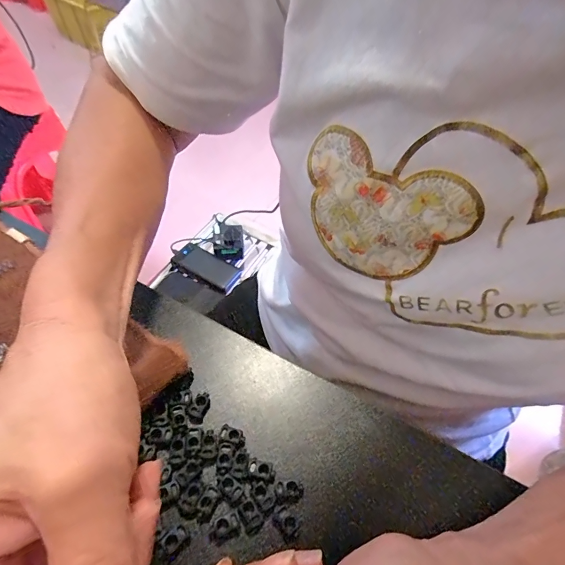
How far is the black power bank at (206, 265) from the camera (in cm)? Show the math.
Endpoints: (176, 252), (234, 286)
Physical size ≈ 16.0 cm
Size in the image = √((234 − 176)² + (286 − 252)²) = 67 px
Focal length ≈ 360 px
Depth = focal length × physical size ÷ size in the image = 360 × 16.0 ÷ 67 = 86.0 cm
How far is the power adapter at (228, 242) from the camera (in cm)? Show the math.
Endpoints: (224, 220), (224, 260)
Physical size ≈ 10.0 cm
Size in the image = 260 − 220 = 40 px
Depth = focal length × physical size ÷ size in the image = 360 × 10.0 ÷ 40 = 90.0 cm
